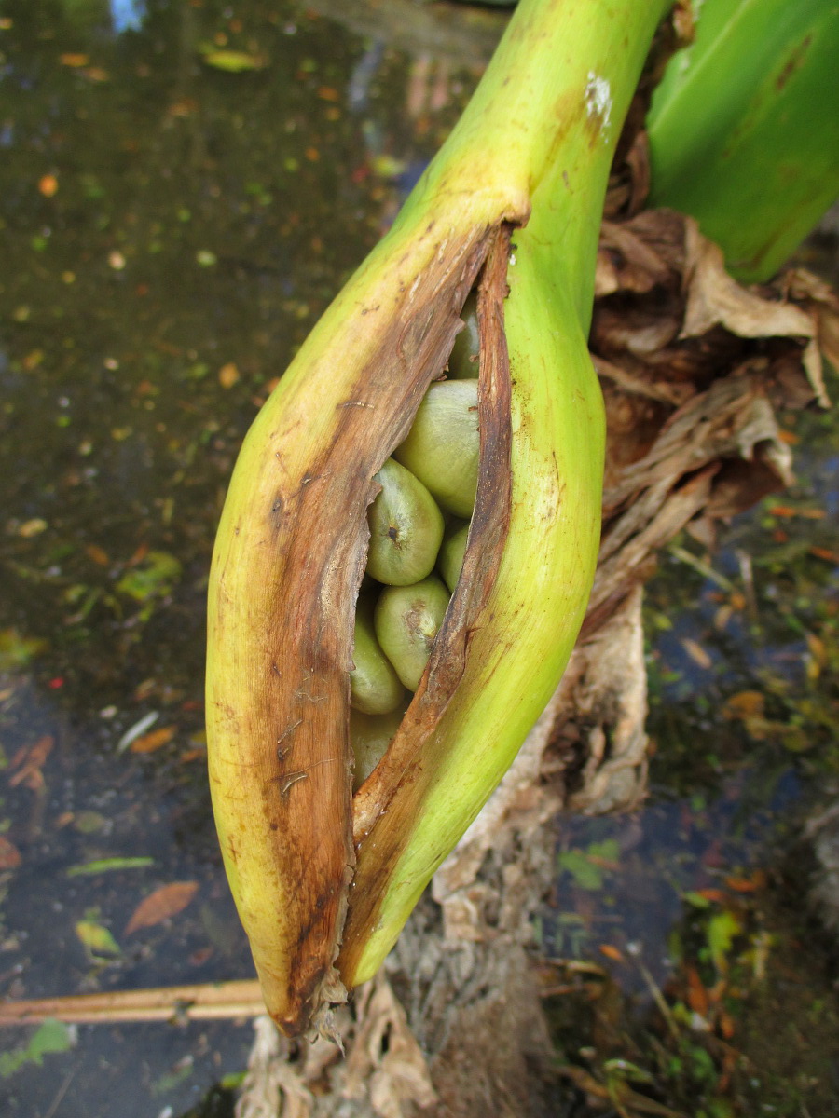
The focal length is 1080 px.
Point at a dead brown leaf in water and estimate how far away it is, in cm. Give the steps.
Pixel: (161, 905)
Edge pixels: (123, 933), (197, 882)
Apparent span = √((197 − 123)² + (933 − 882)²) = 90 px
Real span ≈ 4.4 cm
Distance from the camera = focal length × real span / apparent span = 1080 × 4.4 / 90 = 52.8 cm
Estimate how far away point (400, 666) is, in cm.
28.2
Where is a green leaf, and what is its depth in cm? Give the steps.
Pixel: (108, 865)
Edge pixels: (67, 871), (153, 860)
Apparent span = √((153 − 67)² + (871 − 860)²) = 87 px
Real span ≈ 4.3 cm
Distance from the camera = focal length × real span / apparent span = 1080 × 4.3 / 87 = 53.4 cm
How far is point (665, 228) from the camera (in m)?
0.366
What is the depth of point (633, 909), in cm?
55.2
